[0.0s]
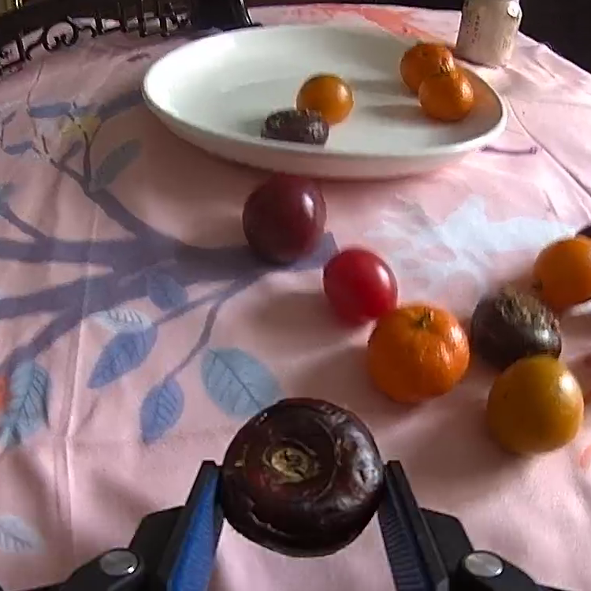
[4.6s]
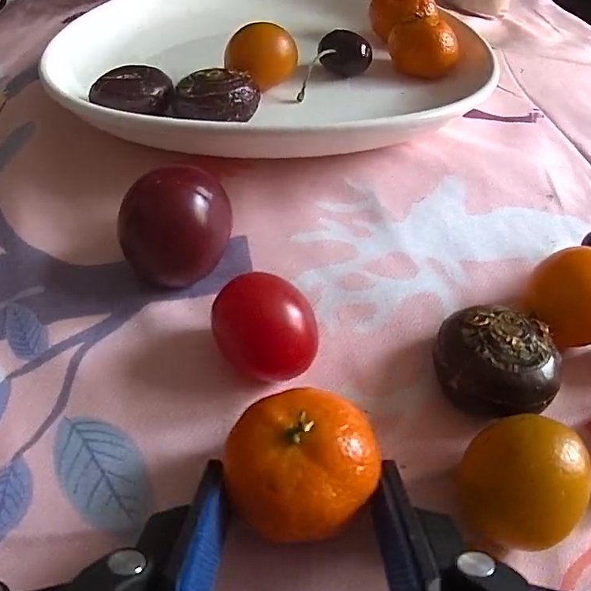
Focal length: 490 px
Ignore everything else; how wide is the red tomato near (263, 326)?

3.0 cm

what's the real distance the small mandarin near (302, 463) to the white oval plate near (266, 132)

11.9 cm

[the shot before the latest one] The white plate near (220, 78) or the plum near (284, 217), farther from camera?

the white plate

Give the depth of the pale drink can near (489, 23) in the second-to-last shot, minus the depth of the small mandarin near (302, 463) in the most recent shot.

30.1 cm

